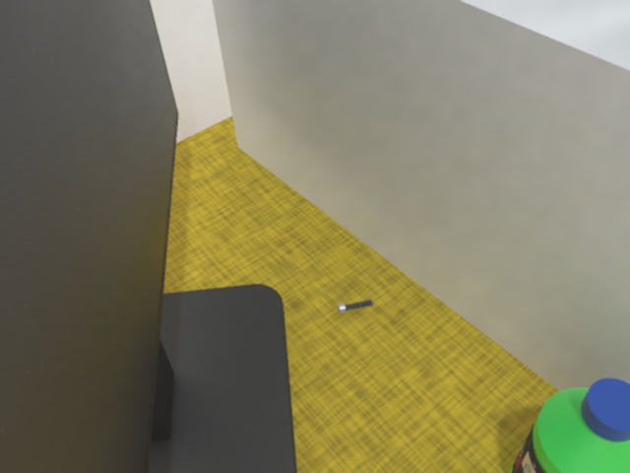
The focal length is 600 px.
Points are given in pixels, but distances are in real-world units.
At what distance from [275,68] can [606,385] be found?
365mm

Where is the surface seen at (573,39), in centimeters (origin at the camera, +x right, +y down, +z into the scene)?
(13.3, -10.1, 31.0)

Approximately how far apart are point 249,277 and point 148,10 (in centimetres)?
24.0

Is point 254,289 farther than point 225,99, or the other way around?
point 225,99

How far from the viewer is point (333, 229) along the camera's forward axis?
58.9 cm

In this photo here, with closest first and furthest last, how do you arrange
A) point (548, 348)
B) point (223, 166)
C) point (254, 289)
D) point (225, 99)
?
point (548, 348) < point (254, 289) < point (223, 166) < point (225, 99)

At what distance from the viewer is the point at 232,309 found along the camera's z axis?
1.697 ft

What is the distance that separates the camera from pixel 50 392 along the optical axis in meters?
0.222

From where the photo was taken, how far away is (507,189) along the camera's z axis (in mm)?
394

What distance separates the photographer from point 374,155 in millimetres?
487

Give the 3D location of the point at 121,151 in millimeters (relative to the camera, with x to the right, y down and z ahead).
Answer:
(-113, -50, 354)

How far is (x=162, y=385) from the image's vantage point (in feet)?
1.432

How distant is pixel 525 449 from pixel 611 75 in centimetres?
22.7

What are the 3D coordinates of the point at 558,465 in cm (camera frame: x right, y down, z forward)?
(13.5, 12.6, 33.3)

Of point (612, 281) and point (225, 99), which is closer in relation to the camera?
point (612, 281)

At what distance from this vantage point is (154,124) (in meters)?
0.452

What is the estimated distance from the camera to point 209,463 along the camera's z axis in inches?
16.85

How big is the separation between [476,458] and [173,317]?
26.6 cm

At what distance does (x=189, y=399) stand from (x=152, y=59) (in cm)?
26.4

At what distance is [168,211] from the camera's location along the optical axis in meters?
0.475

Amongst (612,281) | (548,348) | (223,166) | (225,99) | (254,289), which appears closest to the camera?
(612,281)

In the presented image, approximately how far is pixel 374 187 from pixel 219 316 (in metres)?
0.172

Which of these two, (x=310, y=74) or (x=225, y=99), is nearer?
(x=310, y=74)
